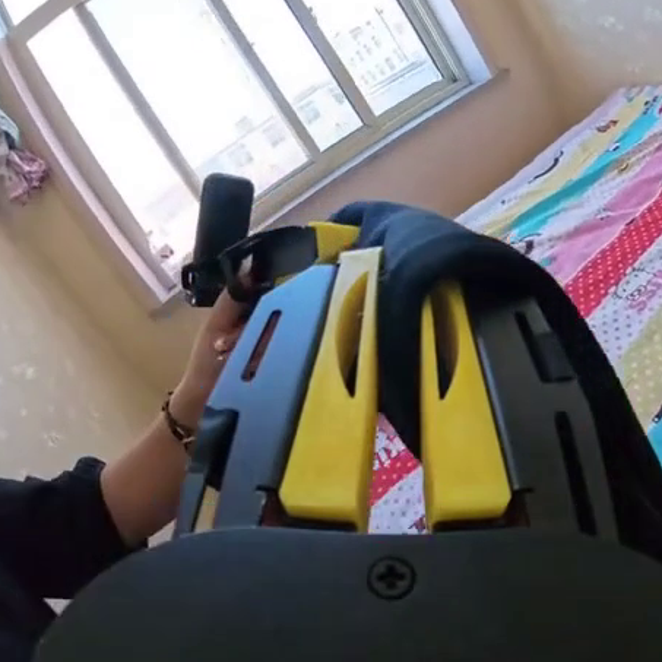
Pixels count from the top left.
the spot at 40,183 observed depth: 121.5 centimeters
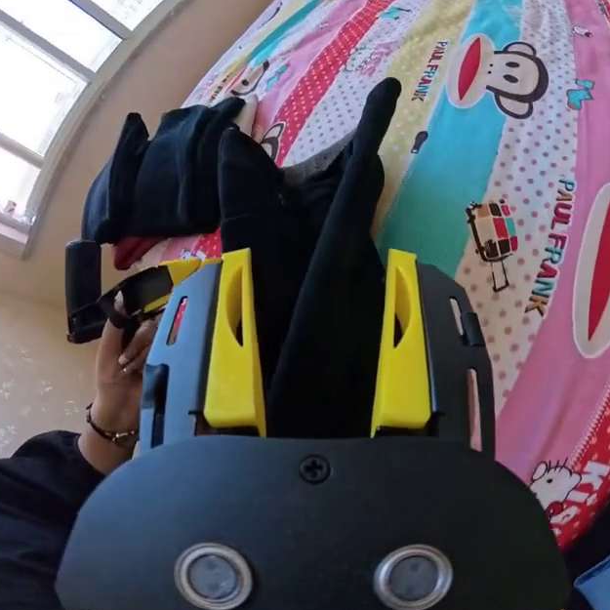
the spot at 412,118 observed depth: 28.7 centimeters
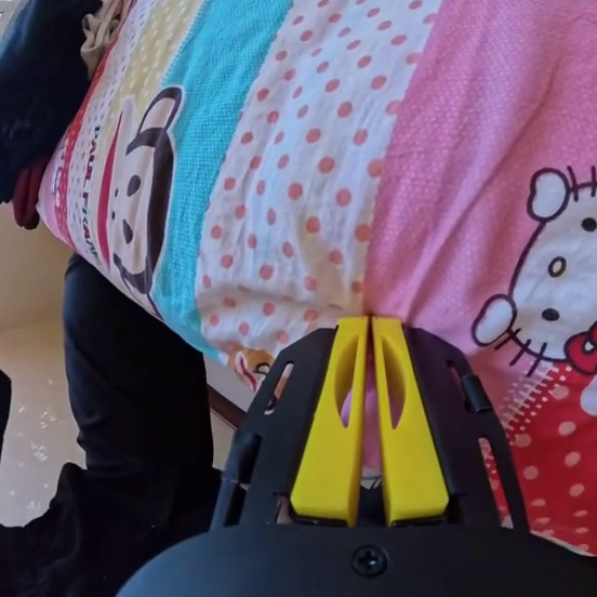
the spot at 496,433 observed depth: 6.1 centimeters
